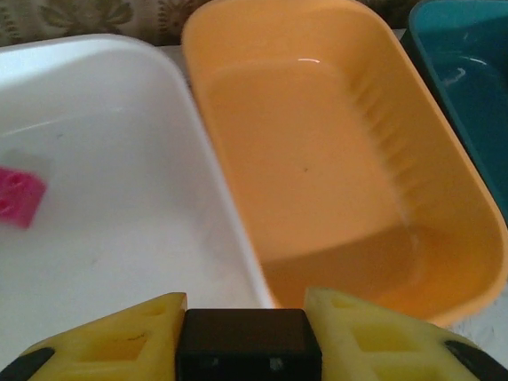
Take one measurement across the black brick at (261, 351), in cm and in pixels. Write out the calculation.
Physical span: about 3.0 cm
Opposite edges: (177, 351), (321, 351)
Apparent span = 321 - 177 = 144 px
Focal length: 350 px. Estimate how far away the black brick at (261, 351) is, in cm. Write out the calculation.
Distance = focal length * physical span / apparent span = 350 * 3.0 / 144 = 7.3 cm
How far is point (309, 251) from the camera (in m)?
0.246
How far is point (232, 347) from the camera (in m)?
0.071
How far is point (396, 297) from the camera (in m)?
0.238
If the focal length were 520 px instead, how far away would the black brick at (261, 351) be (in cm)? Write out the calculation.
Distance = focal length * physical span / apparent span = 520 * 3.0 / 144 = 10.8 cm
